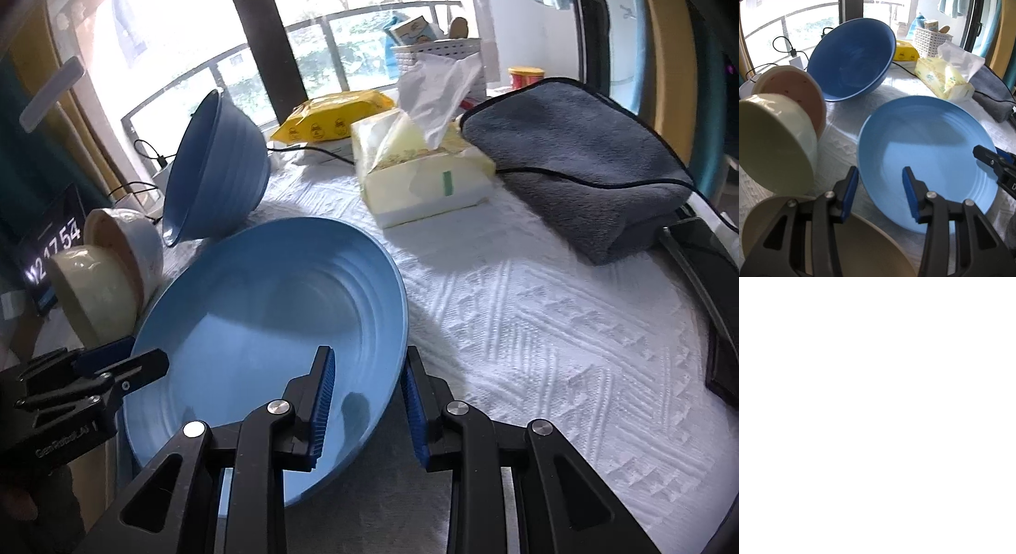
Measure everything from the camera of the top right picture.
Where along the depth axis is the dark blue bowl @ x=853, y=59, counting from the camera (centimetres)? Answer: Approximately 23.5 cm.
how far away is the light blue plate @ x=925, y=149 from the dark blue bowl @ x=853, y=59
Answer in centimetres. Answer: Approximately 22.4 cm.
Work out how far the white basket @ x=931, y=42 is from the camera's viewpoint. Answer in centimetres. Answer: Approximately 28.4 cm.
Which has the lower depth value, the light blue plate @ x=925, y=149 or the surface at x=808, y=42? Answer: The light blue plate @ x=925, y=149.
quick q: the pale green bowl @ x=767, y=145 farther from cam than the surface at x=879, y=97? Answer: No.
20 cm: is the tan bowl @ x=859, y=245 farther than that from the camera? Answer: No.
